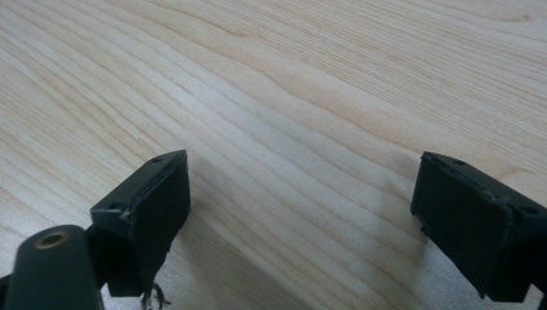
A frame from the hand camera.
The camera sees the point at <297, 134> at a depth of 0.119 meters.
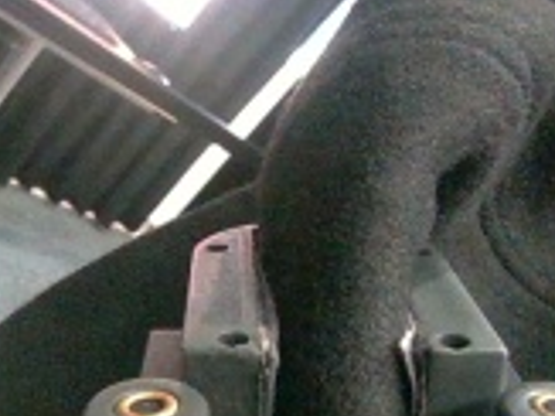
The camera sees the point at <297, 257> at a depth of 0.090 meters.
